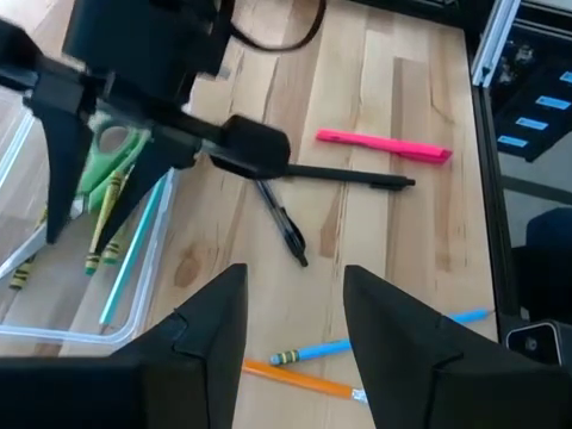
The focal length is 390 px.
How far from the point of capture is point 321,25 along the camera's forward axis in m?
0.464

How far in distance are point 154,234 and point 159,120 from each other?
12.1 centimetres

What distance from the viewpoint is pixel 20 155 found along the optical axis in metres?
0.314

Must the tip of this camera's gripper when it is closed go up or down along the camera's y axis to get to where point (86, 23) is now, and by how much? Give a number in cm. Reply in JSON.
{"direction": "up", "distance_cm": 9.5}

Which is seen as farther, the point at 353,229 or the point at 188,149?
the point at 353,229

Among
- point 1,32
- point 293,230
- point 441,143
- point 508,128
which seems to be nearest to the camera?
point 1,32

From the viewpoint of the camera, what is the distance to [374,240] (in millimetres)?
333

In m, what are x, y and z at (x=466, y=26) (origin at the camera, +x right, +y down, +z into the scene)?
(0.229, -0.239, 0.503)

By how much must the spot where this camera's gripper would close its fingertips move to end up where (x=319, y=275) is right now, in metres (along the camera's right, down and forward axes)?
(0.022, 0.029, 0.199)

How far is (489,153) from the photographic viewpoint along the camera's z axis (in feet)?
1.341

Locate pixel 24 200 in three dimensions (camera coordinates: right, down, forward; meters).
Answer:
(-0.209, -0.011, 0.295)

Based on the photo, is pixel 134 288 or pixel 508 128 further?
pixel 508 128

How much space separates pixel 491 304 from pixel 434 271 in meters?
0.052

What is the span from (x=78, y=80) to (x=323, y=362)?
23.6 cm

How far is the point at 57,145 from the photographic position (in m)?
0.196

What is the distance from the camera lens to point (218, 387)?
6.8 cm

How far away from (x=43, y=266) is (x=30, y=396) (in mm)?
284

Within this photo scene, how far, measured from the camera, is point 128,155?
319 mm

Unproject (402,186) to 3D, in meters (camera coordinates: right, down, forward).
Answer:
(0.106, -0.026, 0.362)

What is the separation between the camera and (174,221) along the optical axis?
1.015 ft

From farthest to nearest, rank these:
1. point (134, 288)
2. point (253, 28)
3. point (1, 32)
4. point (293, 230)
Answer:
point (253, 28) > point (293, 230) > point (134, 288) > point (1, 32)

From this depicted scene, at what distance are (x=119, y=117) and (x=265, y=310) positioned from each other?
166 millimetres

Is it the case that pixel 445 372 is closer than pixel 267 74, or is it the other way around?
pixel 445 372

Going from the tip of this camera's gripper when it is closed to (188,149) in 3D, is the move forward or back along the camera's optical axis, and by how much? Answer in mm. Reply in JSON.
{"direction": "forward", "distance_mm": 100}

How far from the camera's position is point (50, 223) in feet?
0.675

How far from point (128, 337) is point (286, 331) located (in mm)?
111

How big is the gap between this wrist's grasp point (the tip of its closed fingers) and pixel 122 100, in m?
0.149
